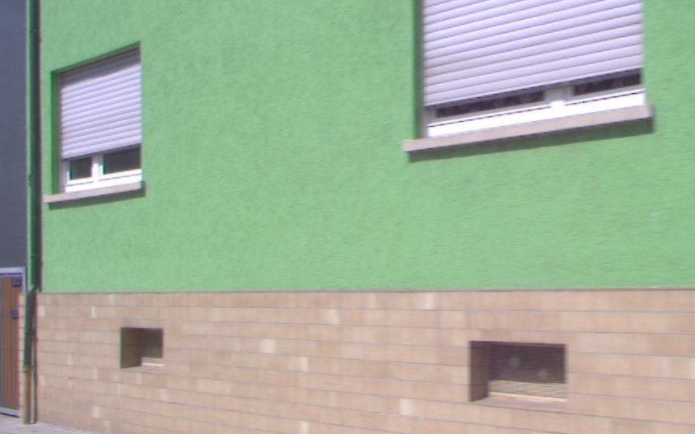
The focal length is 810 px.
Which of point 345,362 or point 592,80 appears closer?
point 592,80

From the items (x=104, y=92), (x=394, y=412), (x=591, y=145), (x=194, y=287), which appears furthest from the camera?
(x=104, y=92)

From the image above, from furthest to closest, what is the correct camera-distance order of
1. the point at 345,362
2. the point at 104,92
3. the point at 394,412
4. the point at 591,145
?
the point at 104,92 > the point at 345,362 > the point at 394,412 > the point at 591,145

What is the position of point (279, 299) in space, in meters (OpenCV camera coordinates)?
(-0.52, 0.65, 6.70)

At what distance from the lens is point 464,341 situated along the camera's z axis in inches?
210

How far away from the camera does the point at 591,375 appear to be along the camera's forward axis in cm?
462

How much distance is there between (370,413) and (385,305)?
790mm

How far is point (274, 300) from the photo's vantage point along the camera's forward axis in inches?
266

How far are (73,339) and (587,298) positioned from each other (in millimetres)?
6109

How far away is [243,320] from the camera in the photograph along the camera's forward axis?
277 inches

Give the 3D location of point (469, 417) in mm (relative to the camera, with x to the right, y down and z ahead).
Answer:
(813, 1278, 5256)

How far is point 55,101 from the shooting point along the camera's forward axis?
381 inches

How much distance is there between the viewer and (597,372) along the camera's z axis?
458 cm

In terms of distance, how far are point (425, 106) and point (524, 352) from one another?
186 cm

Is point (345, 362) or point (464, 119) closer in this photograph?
point (464, 119)

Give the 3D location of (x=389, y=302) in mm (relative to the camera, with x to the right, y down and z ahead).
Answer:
(320, 591, 5833)

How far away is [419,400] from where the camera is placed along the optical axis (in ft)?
18.2

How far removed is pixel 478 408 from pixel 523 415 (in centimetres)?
37

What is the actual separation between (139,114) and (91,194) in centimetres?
96

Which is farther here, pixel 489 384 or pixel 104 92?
pixel 104 92

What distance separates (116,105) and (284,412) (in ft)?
13.0

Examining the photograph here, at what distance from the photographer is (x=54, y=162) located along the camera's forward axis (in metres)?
9.66

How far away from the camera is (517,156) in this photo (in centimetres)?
519
